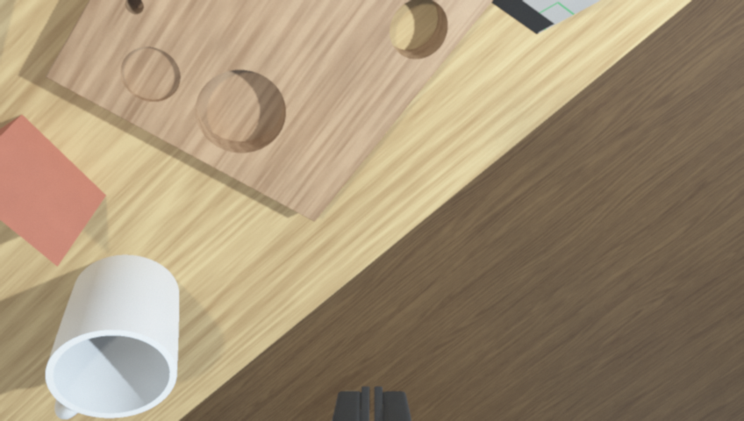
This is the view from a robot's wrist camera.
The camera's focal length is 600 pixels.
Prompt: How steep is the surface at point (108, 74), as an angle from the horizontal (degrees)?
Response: 0

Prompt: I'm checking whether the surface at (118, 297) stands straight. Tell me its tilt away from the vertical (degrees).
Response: 1

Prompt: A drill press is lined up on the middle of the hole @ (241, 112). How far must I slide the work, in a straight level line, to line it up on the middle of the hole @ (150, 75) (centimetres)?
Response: 5.4

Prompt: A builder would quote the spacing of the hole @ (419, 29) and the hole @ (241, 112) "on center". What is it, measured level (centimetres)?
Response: 11.7

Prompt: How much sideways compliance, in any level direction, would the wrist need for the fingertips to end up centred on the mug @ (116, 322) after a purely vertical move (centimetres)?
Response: 21.1

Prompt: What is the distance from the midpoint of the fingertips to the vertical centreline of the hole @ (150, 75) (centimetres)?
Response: 6.8

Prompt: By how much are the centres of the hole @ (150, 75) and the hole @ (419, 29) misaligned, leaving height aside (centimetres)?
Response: 15.6

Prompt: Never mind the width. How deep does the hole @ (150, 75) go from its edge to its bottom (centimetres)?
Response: 0.4

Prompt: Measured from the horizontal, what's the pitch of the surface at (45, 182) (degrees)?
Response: 67

